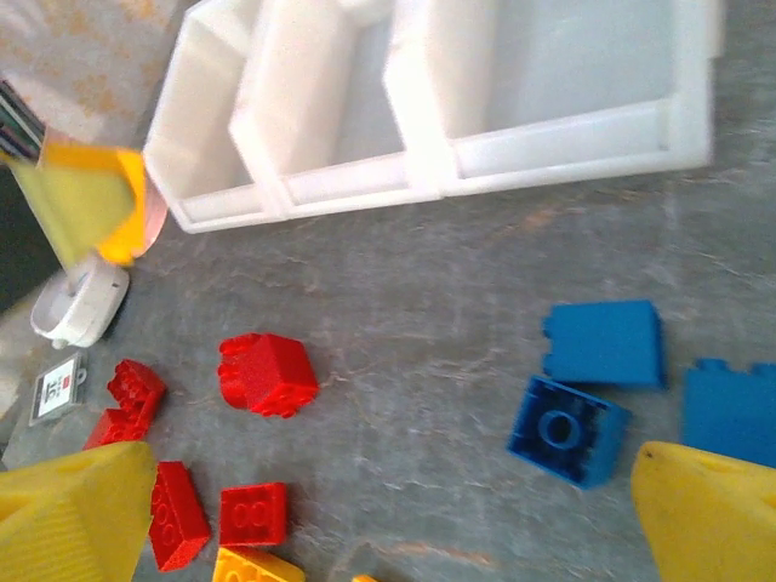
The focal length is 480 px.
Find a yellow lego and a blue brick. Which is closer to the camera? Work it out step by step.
Yellow lego: pixel (235, 564), depth ≈ 27.1 cm
Blue brick: pixel (570, 431), depth ≈ 17.9 cm
Comparison: 17.9 < 27.1
Closer to the camera: blue brick
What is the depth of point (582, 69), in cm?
25.4
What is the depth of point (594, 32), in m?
0.26
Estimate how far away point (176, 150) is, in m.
0.38
